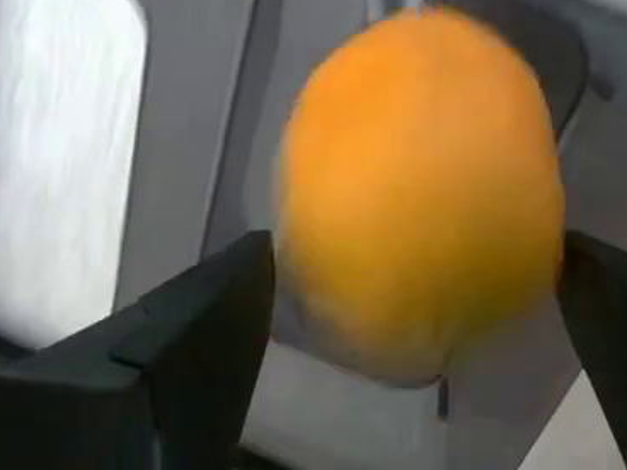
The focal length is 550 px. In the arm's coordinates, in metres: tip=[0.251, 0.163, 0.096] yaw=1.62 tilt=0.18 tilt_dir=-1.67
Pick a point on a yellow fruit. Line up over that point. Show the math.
Yellow fruit: at (423, 203)
Spot straight below the gripper: (417, 265)
Gap right in the image ≈ 0.002 m
Gap up in the image ≈ 0.020 m
Image right, in the arm's axes = (cos(yaw), sin(yaw)) = (cos(1.62), sin(1.62)) = (-0.049, 0.999)
Image up, in the arm's axes = (-sin(yaw), cos(yaw)) = (-0.999, -0.049)
Move = gap right × image right + gap up × image up = 0.002 × (-0.049, 0.999) + 0.020 × (-0.999, -0.049) = (-0.020, 0.001) m
Target = tip + move = (0.251, 0.163) + (-0.020, 0.001) = (0.231, 0.164) m
Length of the move = √((-0.020)² + 0.001²) = 0.02002 m
Lined up already (within 0.02 m)? 0.02002 ≥ 0.02, so no
